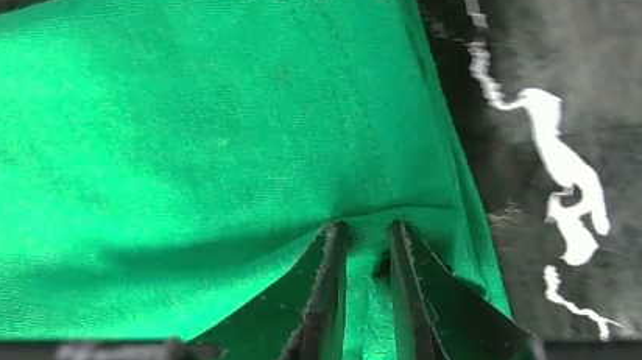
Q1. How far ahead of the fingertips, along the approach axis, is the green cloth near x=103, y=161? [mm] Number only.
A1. 10

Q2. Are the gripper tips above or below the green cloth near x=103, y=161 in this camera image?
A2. below

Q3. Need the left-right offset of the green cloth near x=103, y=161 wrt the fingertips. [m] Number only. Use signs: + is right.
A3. -0.061

